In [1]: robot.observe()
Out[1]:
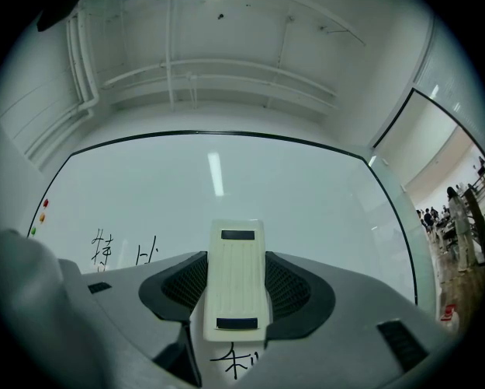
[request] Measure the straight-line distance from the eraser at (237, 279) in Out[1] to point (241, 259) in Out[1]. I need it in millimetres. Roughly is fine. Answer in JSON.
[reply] {"estimate_mm": 19}
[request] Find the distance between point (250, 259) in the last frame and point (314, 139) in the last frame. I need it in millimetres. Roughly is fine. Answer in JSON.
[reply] {"estimate_mm": 1653}
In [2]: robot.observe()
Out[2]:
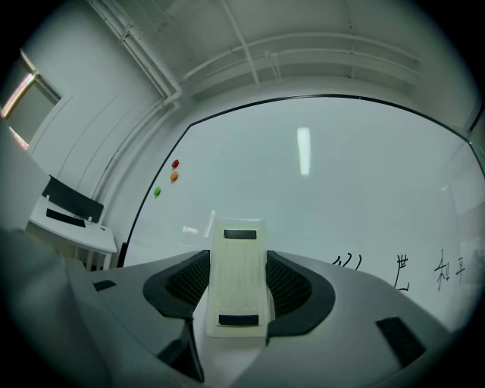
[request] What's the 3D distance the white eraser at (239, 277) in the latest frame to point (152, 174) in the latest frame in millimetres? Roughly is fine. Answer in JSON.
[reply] {"estimate_mm": 1540}
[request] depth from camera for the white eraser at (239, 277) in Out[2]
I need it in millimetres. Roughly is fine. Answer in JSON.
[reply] {"estimate_mm": 93}
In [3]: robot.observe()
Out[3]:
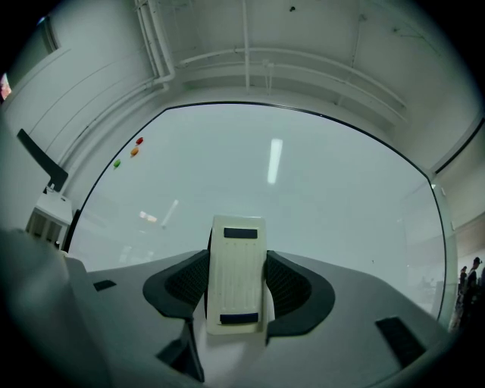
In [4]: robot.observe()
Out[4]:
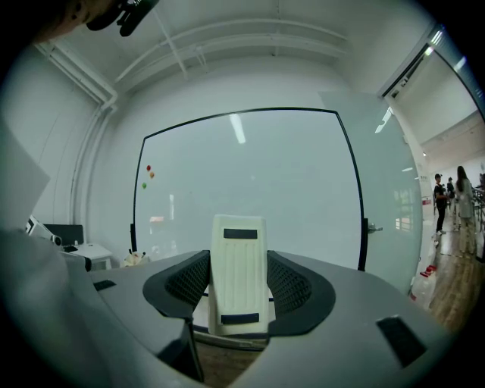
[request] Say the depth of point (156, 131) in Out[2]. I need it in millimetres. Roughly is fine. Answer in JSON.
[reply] {"estimate_mm": 1413}
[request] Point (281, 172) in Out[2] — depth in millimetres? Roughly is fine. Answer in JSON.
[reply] {"estimate_mm": 169}
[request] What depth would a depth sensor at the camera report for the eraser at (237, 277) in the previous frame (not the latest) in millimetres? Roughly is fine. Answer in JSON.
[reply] {"estimate_mm": 84}
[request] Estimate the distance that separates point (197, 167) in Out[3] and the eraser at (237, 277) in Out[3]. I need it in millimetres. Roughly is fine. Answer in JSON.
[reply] {"estimate_mm": 178}
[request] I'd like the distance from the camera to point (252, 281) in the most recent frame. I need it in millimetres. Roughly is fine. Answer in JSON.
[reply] {"estimate_mm": 92}
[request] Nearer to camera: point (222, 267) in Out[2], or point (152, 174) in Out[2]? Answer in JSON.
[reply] {"estimate": "point (222, 267) in Out[2]"}
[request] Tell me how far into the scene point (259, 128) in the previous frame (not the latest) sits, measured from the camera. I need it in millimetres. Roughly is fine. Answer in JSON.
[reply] {"estimate_mm": 235}
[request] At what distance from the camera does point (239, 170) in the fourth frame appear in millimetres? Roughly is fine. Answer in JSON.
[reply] {"estimate_mm": 473}
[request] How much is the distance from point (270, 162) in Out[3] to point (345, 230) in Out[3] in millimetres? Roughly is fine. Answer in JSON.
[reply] {"estimate_mm": 149}
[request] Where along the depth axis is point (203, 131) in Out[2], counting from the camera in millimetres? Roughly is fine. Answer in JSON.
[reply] {"estimate_mm": 353}
